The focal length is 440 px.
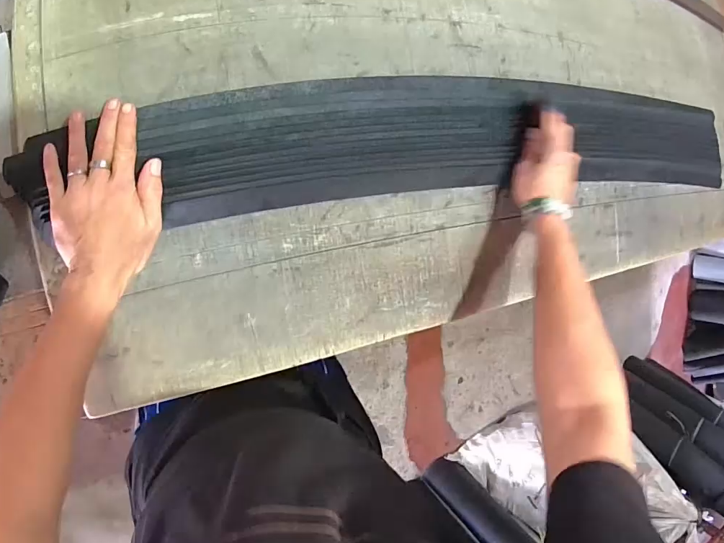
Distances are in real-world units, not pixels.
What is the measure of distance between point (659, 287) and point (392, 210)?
2251 millimetres

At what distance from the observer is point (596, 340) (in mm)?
376

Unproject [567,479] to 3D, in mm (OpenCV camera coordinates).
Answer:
(160, 154, 285)

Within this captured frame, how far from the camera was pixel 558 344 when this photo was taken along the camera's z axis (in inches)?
15.51

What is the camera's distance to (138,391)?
0.42 metres

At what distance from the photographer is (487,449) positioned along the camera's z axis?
161.1 cm

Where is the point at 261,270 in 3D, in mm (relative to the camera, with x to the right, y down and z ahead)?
(-104, -2, 452)

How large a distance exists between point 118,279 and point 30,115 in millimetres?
204

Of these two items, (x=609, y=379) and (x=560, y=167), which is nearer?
(x=609, y=379)

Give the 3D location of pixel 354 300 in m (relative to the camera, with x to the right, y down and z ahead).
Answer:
(-0.008, 0.033, 0.499)

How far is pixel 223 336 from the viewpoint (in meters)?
0.45

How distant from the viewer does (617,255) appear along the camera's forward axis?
0.66 metres

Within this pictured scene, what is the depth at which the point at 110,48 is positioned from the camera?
354 mm

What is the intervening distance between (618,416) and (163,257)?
0.45 meters

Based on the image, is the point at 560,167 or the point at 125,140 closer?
the point at 125,140

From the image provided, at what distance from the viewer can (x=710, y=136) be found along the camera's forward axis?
76.8 cm

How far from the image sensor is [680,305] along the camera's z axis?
7.294ft

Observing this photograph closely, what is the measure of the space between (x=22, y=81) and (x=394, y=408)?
4.816 feet

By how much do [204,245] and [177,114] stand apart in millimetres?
136

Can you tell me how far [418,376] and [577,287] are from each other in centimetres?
121.7
